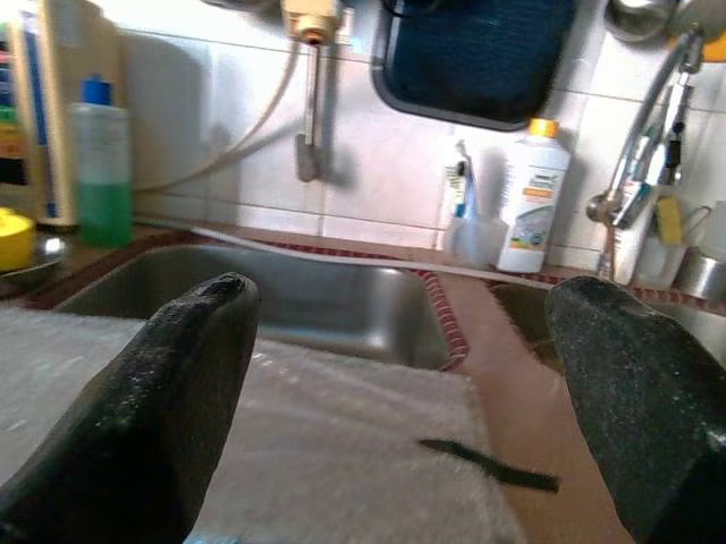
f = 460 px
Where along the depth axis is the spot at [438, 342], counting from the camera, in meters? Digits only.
0.498
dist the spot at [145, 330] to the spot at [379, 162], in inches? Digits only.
26.3
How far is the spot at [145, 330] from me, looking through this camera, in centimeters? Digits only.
7.1
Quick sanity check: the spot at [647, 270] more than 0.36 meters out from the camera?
Yes.
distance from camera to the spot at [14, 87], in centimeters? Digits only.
51.6
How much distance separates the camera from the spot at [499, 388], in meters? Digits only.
0.380
